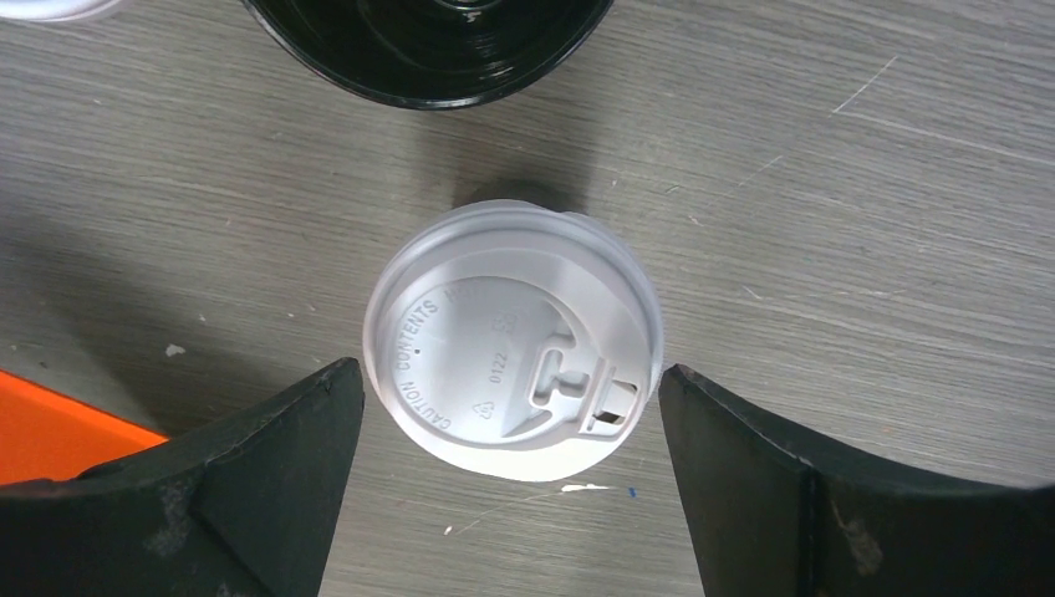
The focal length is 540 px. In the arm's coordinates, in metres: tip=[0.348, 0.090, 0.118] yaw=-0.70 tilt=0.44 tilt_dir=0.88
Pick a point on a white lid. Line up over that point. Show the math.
White lid: at (514, 326)
Spot straight below the gripper: (510, 370)
Offset right in the picture ≈ 0.002 m
Offset up in the picture ≈ 0.013 m
Picture right, in the arm's axes = (cos(yaw), sin(yaw)) = (cos(-0.70), sin(-0.70)) = (0.765, -0.644)
Picture up, in the arm's axes = (-sin(yaw), cos(yaw)) = (0.644, 0.765)
Move = offset right · picture right + offset up · picture up = 0.002 · (0.765, -0.644) + 0.013 · (0.644, 0.765) = (0.010, 0.009) m
Goal = tip + move = (0.348, 0.090) + (0.010, 0.009) = (0.358, 0.099) m
Distance to move = √(0.010² + 0.009²) = 0.013 m
Lined up before the move (within 0.02 m)? 0.013 < 0.02, so yes
